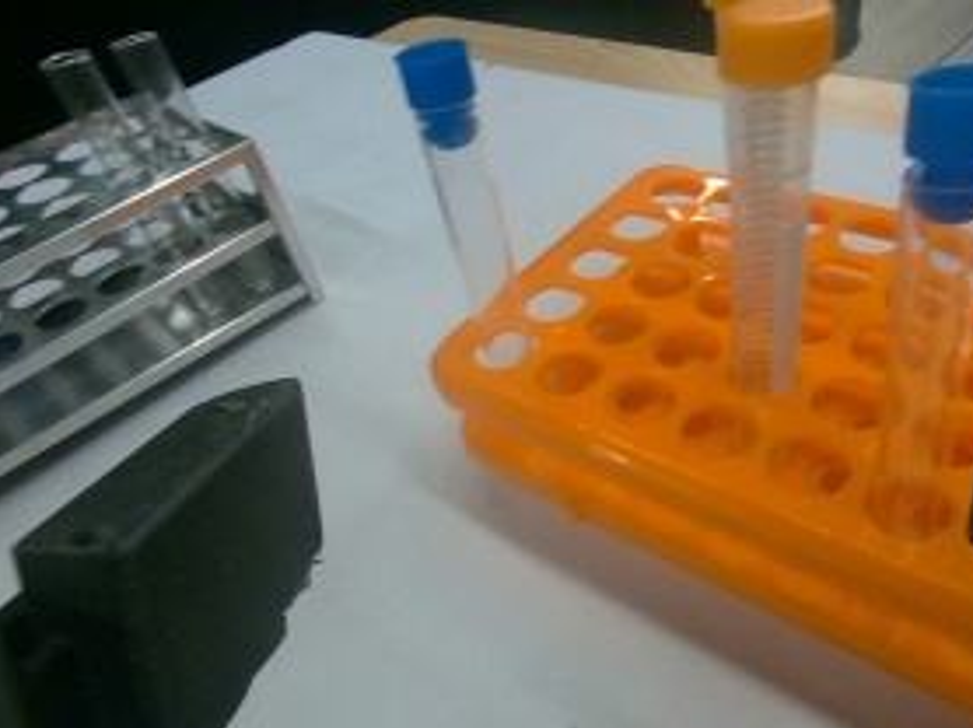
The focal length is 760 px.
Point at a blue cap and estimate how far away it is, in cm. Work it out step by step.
Location: (435, 64)
Edges: (410, 104), (473, 85)
Apparent size = √((473 − 410)² + (104 − 85)²) = 66 px
Physical size ≈ 1.4 cm
Depth = focal length × physical size ÷ apparent size = 760 × 1.4 ÷ 66 = 16.1 cm
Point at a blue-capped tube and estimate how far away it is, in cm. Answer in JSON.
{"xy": [964, 96], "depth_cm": 10.6}
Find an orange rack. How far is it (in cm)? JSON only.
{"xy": [722, 474], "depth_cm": 16.9}
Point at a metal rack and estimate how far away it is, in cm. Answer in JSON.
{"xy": [26, 236], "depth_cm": 24.9}
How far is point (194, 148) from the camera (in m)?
0.28
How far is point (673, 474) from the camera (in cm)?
17.3
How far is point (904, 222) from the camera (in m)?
0.12
